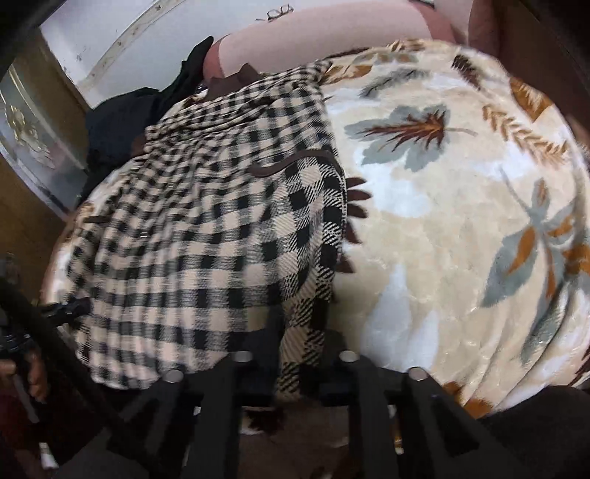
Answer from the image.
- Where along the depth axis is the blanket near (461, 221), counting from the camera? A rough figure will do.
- 0.12 meters
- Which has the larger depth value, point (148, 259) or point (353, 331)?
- point (148, 259)
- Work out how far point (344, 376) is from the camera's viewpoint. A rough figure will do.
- 0.07 meters
